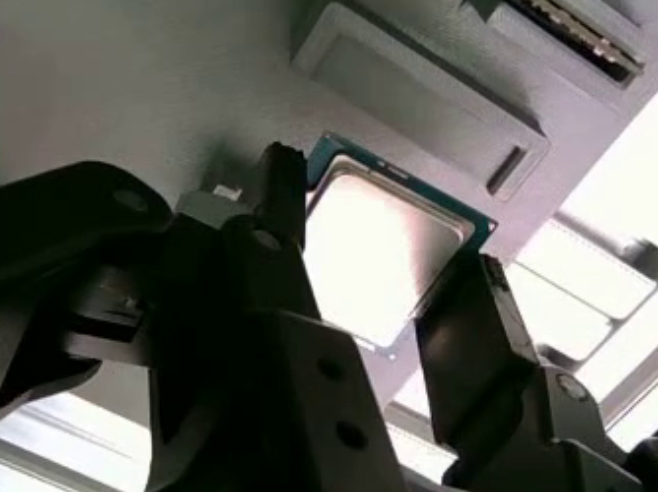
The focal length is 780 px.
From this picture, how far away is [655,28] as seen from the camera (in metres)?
0.173

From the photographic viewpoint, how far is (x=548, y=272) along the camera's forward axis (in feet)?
0.690

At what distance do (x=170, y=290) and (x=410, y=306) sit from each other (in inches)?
2.39

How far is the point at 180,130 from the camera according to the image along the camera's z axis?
0.184m

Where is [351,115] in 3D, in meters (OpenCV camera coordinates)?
(0.005, -0.030, 0.181)

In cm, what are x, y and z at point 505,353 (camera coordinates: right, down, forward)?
(2.9, 1.8, 12.8)

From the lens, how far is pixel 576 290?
0.698 ft

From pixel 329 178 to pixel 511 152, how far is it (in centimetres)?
5.5

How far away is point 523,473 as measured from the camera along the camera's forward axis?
0.102 m

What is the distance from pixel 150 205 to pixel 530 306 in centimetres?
13.4

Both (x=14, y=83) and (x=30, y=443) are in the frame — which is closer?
(x=14, y=83)

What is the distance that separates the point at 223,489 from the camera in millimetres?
75

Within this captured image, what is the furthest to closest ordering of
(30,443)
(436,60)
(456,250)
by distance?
1. (30,443)
2. (436,60)
3. (456,250)

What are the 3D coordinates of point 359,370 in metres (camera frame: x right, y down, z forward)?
(0.004, 0.015, 0.091)

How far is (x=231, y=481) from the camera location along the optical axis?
7.7cm

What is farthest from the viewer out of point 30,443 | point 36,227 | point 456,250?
point 30,443

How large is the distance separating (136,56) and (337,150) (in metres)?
0.063

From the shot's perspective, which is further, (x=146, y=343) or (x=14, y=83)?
(x=14, y=83)

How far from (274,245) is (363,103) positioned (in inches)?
2.62

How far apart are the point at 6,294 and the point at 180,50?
100 mm

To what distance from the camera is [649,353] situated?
223 millimetres

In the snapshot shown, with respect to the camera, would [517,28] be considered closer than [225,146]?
Yes

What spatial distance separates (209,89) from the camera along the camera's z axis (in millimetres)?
180
